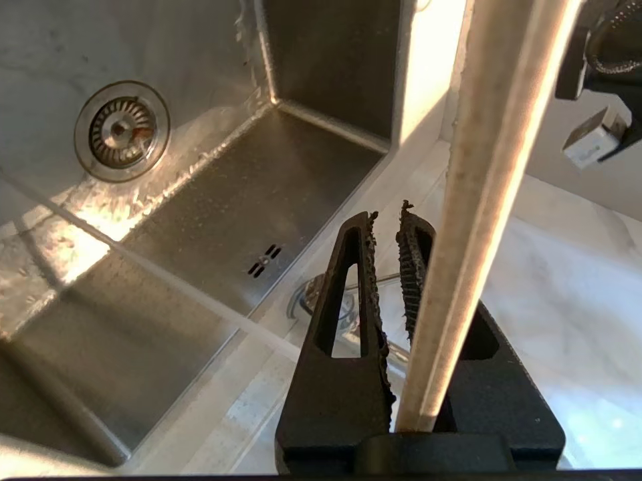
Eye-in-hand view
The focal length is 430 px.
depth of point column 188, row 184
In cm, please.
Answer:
roughly 59.1 cm
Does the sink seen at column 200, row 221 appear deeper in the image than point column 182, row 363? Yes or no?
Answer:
yes
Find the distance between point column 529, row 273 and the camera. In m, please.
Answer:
roughly 0.617 m
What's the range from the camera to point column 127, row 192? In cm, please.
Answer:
roughly 52.9 cm
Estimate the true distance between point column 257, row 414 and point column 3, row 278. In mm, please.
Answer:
roughly 298 mm
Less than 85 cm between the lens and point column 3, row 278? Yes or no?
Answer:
yes
